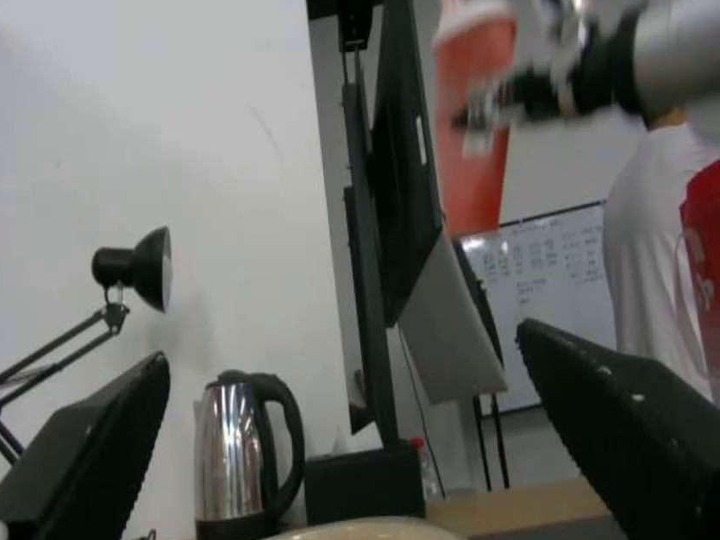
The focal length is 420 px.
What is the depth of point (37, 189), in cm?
93.7
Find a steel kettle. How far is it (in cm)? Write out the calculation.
Location: (241, 502)
Endpoints: (195, 462), (304, 462)
Size in the image = 304 − 195 = 109 px
Real size ≈ 19.5 cm
Distance = focal length × real size ÷ size in the image = 420 × 19.5 ÷ 109 = 75.1 cm
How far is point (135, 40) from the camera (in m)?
0.964
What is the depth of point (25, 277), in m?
0.921
